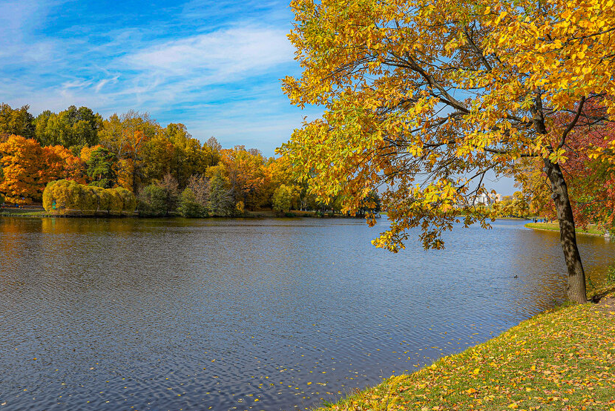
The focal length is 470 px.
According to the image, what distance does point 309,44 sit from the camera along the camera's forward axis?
1205 cm

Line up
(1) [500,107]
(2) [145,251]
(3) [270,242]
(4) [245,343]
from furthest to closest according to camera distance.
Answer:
(3) [270,242] > (2) [145,251] > (4) [245,343] > (1) [500,107]

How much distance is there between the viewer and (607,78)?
766cm

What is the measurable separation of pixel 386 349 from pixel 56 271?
19.8m

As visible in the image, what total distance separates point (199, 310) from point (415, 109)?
41.3 feet

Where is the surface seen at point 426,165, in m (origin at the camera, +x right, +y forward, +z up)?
(3.01, 12.44, 1.02)

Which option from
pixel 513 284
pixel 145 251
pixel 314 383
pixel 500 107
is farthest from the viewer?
pixel 145 251

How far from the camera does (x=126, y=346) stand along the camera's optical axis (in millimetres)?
13943

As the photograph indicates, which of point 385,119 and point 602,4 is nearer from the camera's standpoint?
point 602,4

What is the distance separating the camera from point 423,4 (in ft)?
37.0

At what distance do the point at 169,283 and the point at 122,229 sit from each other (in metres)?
34.7

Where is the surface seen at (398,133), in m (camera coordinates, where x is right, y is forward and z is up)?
(2.07, 11.20, 1.66)

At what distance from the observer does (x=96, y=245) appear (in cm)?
3797

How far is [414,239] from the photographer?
60005 millimetres

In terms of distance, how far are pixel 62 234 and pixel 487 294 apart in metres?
39.6

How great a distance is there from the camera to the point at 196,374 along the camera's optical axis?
1208 centimetres

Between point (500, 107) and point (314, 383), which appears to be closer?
point (500, 107)

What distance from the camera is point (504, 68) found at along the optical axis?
11333 mm

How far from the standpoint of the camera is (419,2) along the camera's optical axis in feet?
36.6

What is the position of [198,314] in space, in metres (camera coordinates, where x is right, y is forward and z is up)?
(-4.28, 17.99, -4.24)

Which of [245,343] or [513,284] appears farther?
[513,284]

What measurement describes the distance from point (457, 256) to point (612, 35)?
3471 centimetres

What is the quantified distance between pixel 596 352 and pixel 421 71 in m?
7.33
